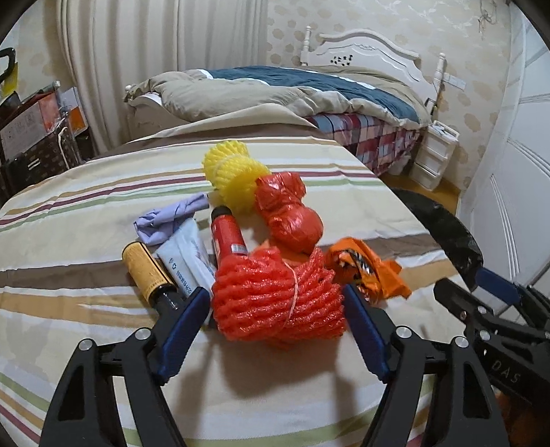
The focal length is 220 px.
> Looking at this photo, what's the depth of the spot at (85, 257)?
15.5 centimetres
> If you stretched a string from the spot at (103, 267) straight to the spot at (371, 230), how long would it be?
25.9 centimetres
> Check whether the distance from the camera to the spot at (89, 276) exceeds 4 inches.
yes
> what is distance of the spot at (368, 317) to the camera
8.0 centimetres
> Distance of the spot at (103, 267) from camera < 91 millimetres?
no
